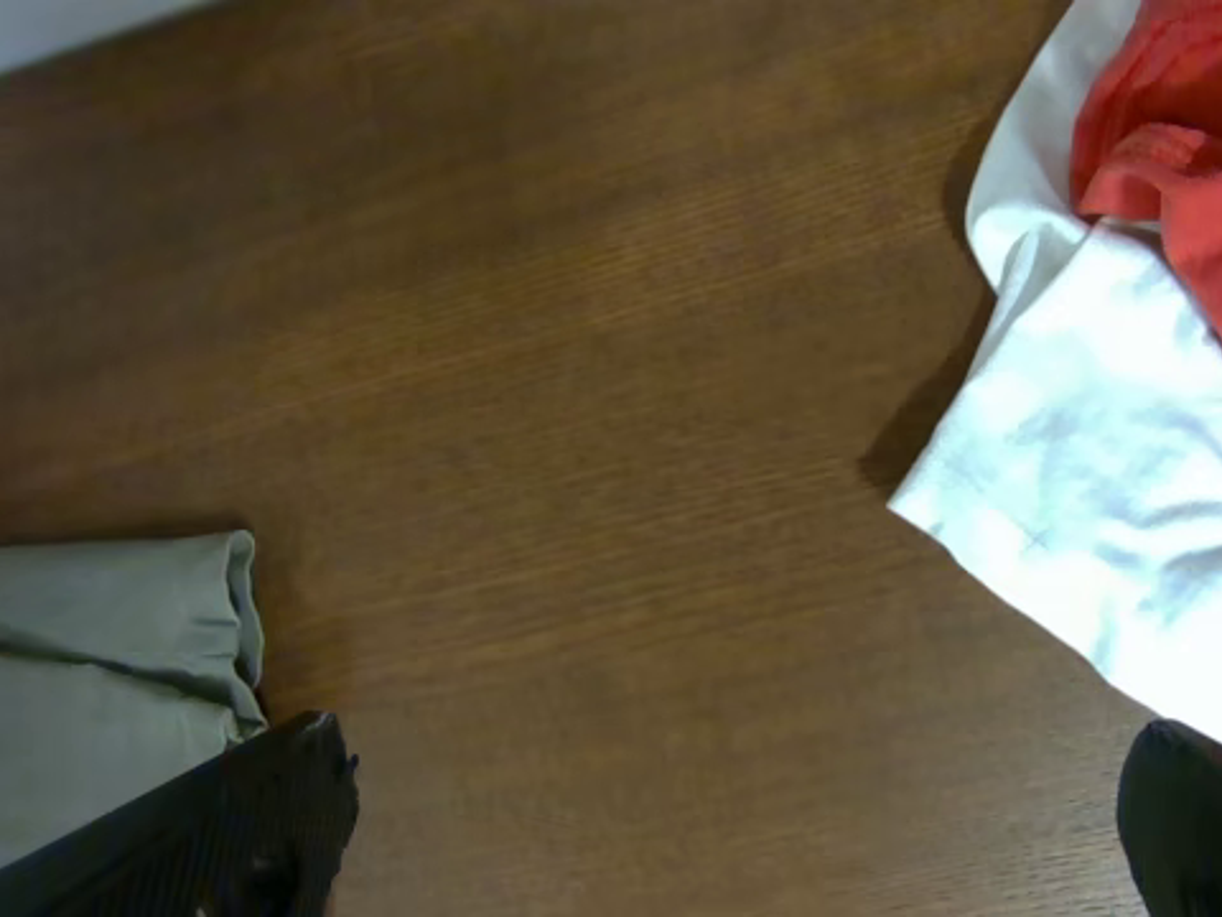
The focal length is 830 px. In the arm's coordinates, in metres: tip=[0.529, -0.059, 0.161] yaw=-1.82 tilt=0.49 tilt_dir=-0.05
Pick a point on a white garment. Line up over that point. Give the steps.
White garment: at (1095, 492)
Going straight down, the gripper lands at: (794, 593)
Gap right in the image ~ 0.086 m
Gap up in the image ~ 0.031 m
Image right, in the arm's axes = (cos(yaw), sin(yaw)) = (cos(-1.82), sin(-1.82)) = (-0.247, -0.969)
Image up, in the arm's axes = (-sin(yaw), cos(yaw)) = (0.969, -0.247)
Move = gap right * image right + gap up * image up = 0.086 * (-0.247, -0.969) + 0.031 * (0.969, -0.247) = (0.009, -0.091) m
Goal = tip + move = (0.529, -0.059) + (0.009, -0.091) = (0.538, -0.150) m
Length of the move = sqrt(0.009**2 + (-0.091)**2) = 0.091 m
Lined up before moving (within 0.02 m)? 0.091 >= 0.02, so no
